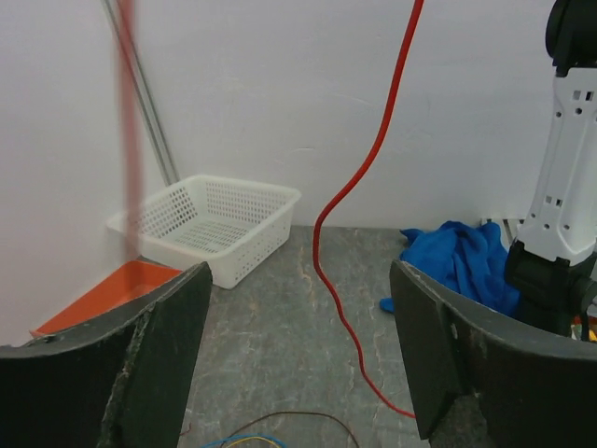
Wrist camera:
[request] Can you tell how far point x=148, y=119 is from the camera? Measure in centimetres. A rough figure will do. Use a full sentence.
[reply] The distance between the lens and point x=148, y=119 is 85cm.
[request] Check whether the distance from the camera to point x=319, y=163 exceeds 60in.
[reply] no
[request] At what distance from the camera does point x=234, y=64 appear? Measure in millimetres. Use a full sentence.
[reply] Measured from the camera, point x=234, y=64 is 742mm away.
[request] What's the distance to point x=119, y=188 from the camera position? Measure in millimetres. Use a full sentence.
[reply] The camera sees point x=119, y=188 at a depth of 791mm.
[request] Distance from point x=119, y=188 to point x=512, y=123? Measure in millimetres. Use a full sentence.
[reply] A string stretched from point x=512, y=123 to point x=119, y=188 would measure 791mm.
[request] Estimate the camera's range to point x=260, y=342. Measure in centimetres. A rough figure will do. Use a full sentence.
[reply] Point x=260, y=342 has a depth from the camera of 55cm.
